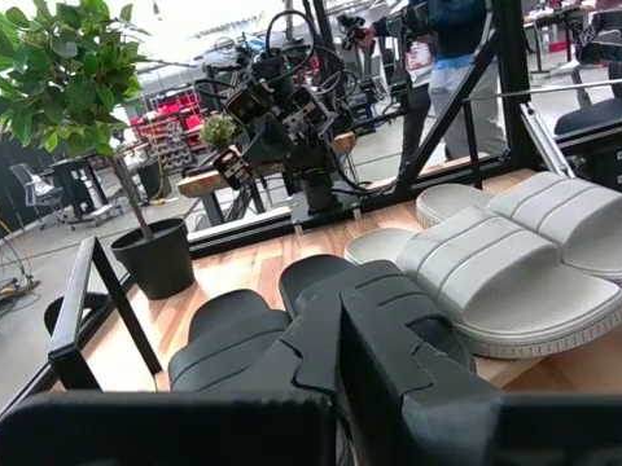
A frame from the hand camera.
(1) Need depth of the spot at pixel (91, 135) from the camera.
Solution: 56.4 centimeters
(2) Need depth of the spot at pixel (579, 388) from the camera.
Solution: 29.0 centimeters
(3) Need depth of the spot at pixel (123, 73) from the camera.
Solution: 55.4 centimeters
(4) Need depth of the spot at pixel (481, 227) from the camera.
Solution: 32.1 centimeters
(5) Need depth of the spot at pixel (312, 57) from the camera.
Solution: 62.6 centimeters
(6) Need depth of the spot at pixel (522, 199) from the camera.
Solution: 35.1 centimeters
